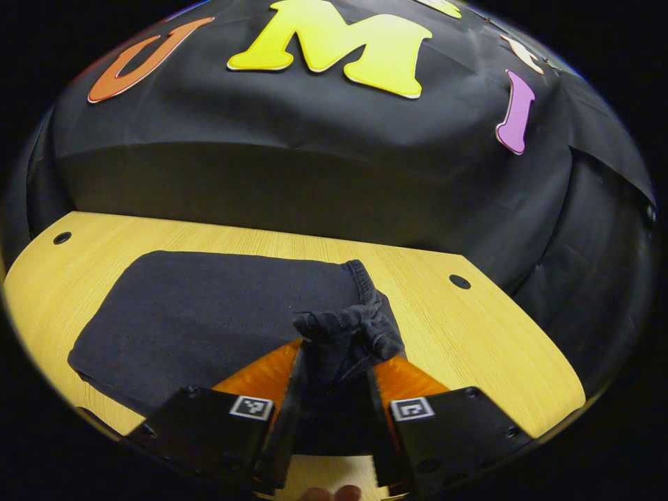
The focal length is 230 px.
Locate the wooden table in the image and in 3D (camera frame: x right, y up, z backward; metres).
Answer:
[492,348], at (0.242, -0.170, -0.244)

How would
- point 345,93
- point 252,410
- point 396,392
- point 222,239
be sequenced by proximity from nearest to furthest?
point 252,410 < point 396,392 < point 345,93 < point 222,239

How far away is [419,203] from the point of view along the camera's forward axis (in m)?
0.431

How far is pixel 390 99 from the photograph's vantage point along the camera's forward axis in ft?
0.957

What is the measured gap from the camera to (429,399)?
0.067 metres

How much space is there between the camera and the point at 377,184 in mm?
390

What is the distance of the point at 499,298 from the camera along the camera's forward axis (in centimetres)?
38.3

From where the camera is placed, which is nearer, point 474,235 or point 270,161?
point 270,161

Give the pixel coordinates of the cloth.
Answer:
(348, 331)

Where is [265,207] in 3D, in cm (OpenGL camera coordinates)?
(-12.6, 9.0, -38.9)

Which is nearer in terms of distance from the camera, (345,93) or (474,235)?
(345,93)

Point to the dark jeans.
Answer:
(209, 313)

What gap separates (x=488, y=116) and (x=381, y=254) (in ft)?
1.445

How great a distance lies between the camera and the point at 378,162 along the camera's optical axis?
1.192 ft

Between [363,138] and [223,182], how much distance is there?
10.09 inches

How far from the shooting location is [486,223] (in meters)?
0.488

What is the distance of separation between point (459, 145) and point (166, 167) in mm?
566

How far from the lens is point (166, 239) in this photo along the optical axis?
319mm

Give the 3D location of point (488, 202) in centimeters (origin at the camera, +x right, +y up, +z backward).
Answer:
(38.9, 14.0, -45.2)

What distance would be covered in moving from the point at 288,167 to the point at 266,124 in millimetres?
95
